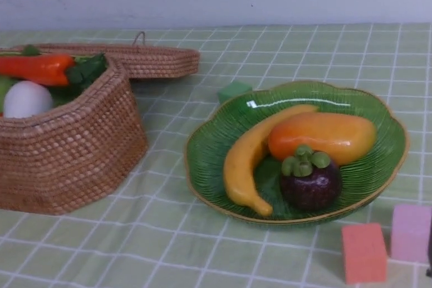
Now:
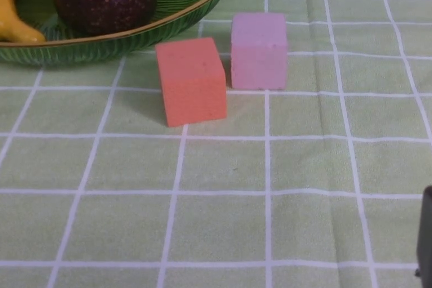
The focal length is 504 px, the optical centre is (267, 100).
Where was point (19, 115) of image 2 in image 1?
[256, 262]
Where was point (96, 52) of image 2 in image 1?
[303, 225]
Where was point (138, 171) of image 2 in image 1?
out of view
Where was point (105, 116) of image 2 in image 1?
[307, 269]
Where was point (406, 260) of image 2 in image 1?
out of view
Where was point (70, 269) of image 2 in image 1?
out of view
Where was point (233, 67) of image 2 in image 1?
[393, 245]
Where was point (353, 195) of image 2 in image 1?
out of view
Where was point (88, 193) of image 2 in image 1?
out of view
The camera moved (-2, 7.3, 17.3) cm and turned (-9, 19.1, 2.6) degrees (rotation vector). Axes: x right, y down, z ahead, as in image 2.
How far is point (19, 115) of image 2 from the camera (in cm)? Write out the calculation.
In image 1: (256, 262)
Lens distortion: small
Without the rotation = (256, 262) rotated by (9, -19.1, -2.6) degrees = (90, 189)
Disparity in y = 189 − 115 = 74 px
Pixels from centre = 189 − 100 = 89 px
Depth = (focal length × move down − pixels from centre × move ahead) / disparity = (504 × 7.3 − 89 × 17.3) / 74 = (3679.2 − 1539.7) / 74 = 2139.5 / 74 = 28.9 cm
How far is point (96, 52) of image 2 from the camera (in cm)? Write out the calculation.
In image 1: (303, 225)
Lens distortion: small
Without the rotation = (303, 225) rotated by (9, -19.1, -2.6) degrees = (137, 147)
Disparity in y = 147 − 52 = 95 px
Pixels from centre = 147 − 100 = 47 px
Depth = (focal length × move down − pixels from centre × move ahead) / disparity = (504 × 7.3 − 47 × 17.3) / 95 = (3679.2 − 813.1) / 95 = 2866.1 / 95 = 30.2 cm
